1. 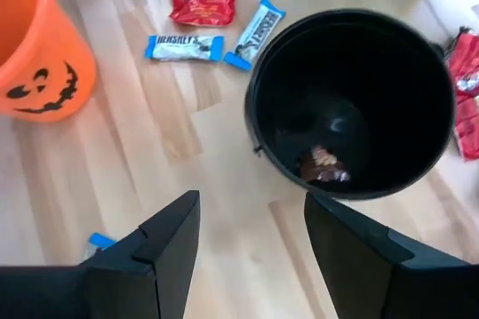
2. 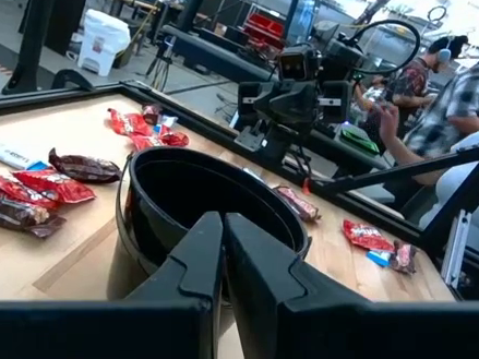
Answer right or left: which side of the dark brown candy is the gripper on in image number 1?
left
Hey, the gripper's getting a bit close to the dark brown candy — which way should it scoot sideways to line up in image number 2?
left
